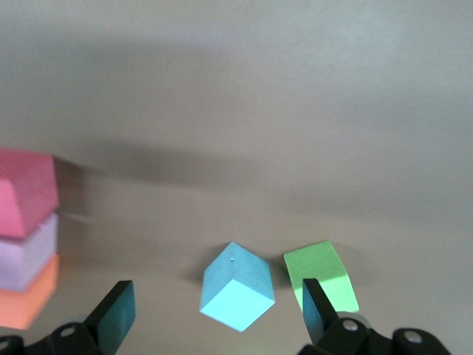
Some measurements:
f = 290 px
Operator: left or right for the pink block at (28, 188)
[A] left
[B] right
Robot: A
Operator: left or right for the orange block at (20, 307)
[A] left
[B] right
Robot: A
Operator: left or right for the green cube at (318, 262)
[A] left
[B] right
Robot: B
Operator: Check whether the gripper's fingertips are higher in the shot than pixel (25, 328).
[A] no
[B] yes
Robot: B
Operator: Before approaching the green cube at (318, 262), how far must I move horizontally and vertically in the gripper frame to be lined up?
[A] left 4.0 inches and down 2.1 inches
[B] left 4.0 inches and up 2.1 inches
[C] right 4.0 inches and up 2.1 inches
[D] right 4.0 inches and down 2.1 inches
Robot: D
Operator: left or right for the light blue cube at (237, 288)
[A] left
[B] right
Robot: B
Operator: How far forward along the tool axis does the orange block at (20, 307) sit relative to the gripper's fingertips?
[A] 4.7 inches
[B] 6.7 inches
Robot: A
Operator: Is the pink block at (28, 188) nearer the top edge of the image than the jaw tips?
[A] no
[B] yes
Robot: B
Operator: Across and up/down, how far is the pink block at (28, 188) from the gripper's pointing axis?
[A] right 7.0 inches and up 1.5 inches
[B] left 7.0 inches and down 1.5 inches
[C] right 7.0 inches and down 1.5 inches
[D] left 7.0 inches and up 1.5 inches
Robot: D
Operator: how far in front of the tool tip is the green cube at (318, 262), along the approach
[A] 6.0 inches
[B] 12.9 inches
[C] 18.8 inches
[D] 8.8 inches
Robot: A
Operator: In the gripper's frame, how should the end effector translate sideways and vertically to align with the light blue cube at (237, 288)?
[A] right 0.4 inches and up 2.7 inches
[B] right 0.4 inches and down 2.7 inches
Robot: B
